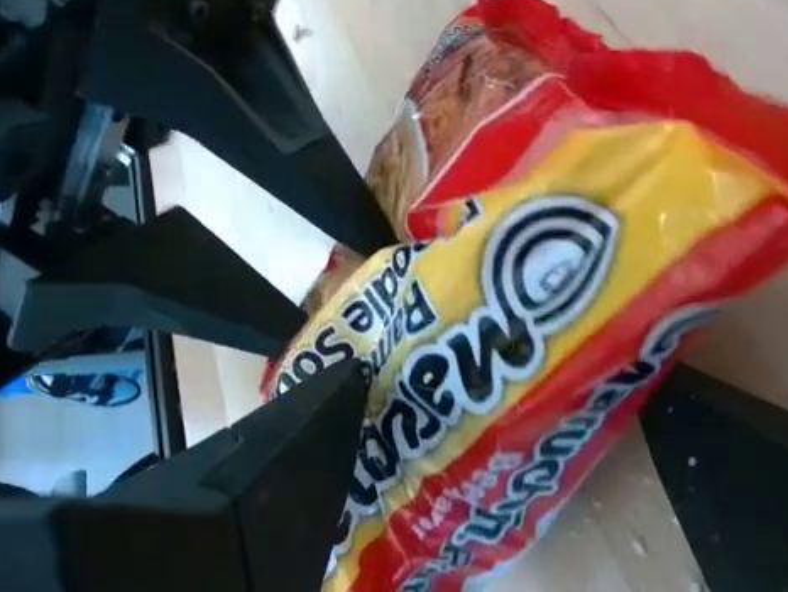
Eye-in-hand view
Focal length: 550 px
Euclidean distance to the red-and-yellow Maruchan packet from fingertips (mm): 48
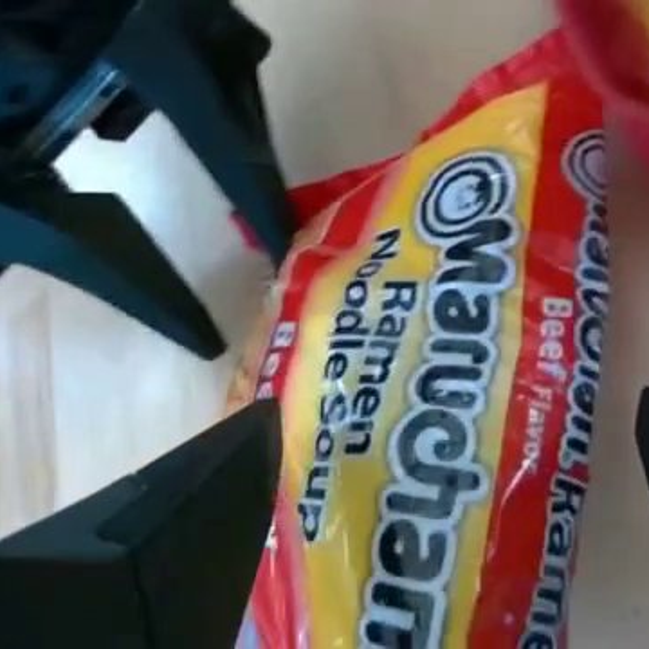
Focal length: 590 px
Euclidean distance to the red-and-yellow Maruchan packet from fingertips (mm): 16
